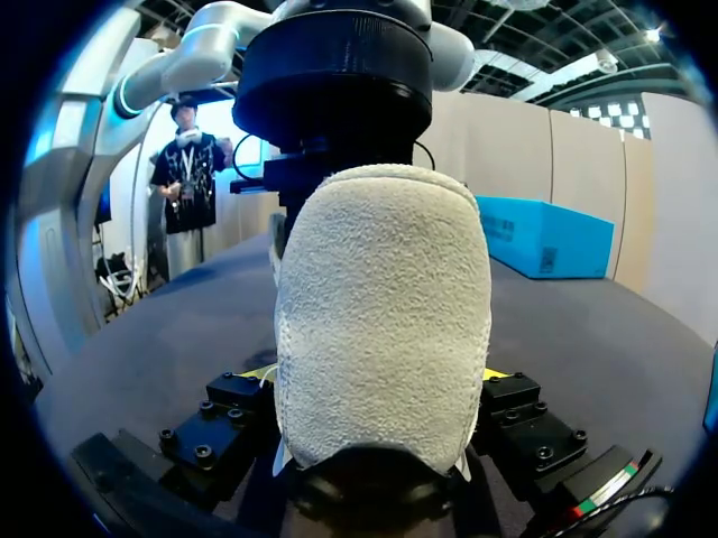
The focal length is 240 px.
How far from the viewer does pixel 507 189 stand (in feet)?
5.140

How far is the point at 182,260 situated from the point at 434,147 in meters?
1.914

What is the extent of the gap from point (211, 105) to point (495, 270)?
233.1 centimetres

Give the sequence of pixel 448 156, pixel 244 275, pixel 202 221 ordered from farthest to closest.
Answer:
1. pixel 448 156
2. pixel 202 221
3. pixel 244 275

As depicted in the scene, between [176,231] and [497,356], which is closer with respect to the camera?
[497,356]

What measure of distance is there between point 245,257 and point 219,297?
207 millimetres

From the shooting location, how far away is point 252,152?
1572mm

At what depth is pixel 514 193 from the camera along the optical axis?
1560 millimetres

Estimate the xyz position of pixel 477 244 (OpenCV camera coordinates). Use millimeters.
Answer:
(29, -9, 62)

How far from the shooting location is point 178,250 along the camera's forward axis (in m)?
1.103

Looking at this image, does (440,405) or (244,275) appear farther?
(244,275)

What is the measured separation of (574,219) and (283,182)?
1.614 feet

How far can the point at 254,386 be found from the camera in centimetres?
7.5

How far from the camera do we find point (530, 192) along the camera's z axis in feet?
4.969

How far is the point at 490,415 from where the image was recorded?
0.064 metres

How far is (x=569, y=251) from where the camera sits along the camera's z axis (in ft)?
1.145

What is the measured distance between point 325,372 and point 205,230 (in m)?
1.717

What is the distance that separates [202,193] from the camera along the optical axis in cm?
112.1

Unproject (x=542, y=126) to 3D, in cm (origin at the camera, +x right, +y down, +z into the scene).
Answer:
(139.4, -124.7, 129.2)

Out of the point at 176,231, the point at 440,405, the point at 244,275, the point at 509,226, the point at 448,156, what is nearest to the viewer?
the point at 440,405

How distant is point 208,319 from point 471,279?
255 mm

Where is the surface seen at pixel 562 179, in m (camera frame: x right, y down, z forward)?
(1.552, -0.795, 1.374)

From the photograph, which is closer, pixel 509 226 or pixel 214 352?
pixel 214 352
